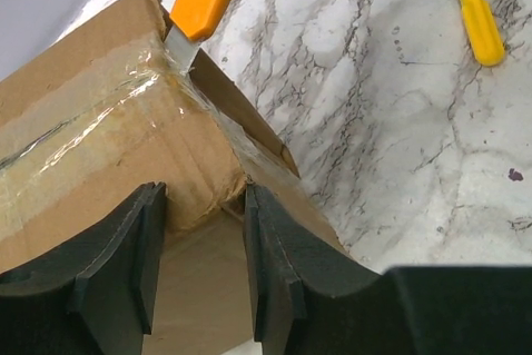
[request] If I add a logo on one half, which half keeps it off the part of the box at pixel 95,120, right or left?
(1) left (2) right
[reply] (2)
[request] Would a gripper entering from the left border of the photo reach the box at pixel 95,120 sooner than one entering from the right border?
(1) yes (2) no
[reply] (1)
